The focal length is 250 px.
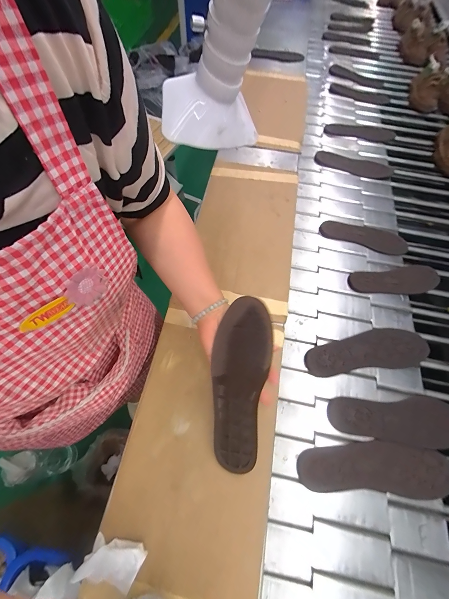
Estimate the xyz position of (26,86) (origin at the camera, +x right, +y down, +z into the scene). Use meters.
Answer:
(-0.119, -0.127, 0.148)

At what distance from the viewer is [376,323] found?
1.869 ft

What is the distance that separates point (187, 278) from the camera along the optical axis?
0.376 meters

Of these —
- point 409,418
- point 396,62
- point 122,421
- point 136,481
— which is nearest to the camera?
point 136,481

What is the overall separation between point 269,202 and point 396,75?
3.653ft

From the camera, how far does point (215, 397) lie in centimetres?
39.7

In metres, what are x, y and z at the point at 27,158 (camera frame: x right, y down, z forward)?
(-0.129, -0.092, 0.161)

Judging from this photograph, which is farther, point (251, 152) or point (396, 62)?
point (396, 62)

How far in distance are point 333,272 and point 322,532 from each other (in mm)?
518

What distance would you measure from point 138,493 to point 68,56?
50.7 cm

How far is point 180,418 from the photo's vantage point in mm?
432

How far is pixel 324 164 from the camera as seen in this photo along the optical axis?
2.618 feet

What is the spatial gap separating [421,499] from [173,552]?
41.6 centimetres

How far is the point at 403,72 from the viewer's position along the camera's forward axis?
1.135 m

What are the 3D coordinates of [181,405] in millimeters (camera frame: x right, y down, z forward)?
(-77, 190, 442)

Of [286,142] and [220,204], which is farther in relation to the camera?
[286,142]

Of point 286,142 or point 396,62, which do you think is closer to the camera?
point 286,142

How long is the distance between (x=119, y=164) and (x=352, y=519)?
23.94 inches

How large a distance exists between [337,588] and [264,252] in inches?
24.04

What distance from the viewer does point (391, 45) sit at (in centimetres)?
124.7

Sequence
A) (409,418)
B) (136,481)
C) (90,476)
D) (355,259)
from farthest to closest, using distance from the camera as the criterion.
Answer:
(90,476)
(355,259)
(409,418)
(136,481)

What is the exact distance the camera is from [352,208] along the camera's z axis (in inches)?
29.37

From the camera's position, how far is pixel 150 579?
1.113ft
